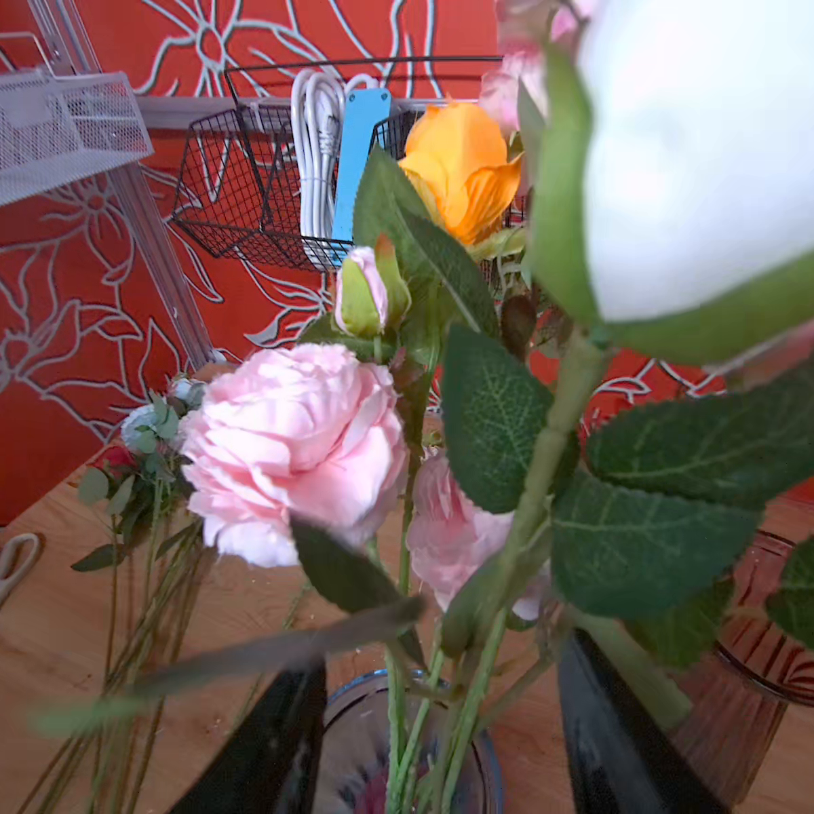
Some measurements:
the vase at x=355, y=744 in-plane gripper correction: 5 cm left, 16 cm down
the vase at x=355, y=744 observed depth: 23 cm
